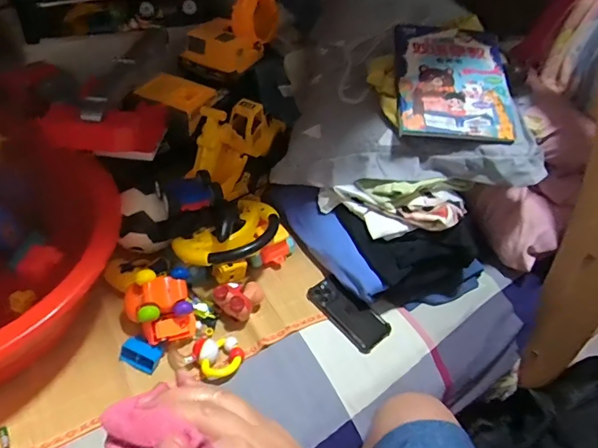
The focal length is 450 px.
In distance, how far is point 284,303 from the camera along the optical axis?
803 mm

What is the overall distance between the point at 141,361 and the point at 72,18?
983mm

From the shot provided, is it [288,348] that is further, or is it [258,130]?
[258,130]

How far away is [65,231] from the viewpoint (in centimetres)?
76.7

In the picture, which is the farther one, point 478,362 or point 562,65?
point 562,65

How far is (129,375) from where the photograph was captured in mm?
676

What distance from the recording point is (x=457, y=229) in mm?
769

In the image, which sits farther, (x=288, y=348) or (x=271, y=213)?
(x=271, y=213)

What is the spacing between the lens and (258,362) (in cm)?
69.8

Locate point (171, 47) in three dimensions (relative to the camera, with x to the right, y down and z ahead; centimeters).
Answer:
(-33.0, -45.5, 111.3)

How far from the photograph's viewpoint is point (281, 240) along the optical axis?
2.693 ft

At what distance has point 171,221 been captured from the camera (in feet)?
2.545

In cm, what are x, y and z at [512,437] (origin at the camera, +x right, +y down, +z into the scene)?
(47.6, 47.7, 106.2)

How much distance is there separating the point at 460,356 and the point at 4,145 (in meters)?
0.941

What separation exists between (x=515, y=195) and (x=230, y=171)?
1.794ft

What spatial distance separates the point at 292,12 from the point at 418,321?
0.953 m

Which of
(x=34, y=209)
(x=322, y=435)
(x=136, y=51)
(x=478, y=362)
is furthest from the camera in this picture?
(x=136, y=51)

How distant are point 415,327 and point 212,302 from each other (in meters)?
0.355

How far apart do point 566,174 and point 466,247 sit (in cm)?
24.9

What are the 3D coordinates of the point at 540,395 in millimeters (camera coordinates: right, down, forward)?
(502, 359, 992)

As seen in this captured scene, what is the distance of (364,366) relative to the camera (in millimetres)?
751

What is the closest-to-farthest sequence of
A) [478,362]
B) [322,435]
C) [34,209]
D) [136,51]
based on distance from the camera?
[322,435]
[34,209]
[478,362]
[136,51]

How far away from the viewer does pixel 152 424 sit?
25.6 centimetres
